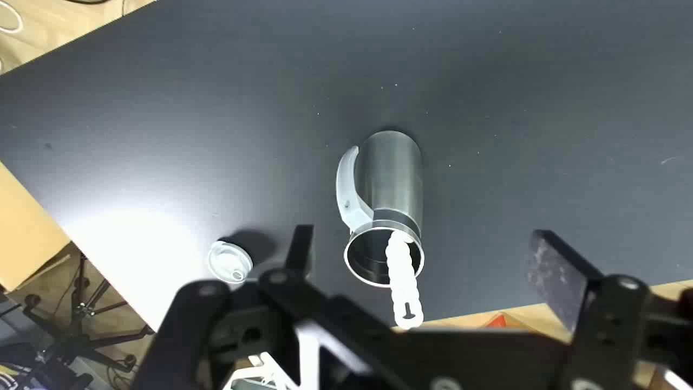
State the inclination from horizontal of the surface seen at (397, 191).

89 degrees

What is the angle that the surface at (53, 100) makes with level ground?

0 degrees

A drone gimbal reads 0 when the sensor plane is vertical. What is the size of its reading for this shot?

57 degrees

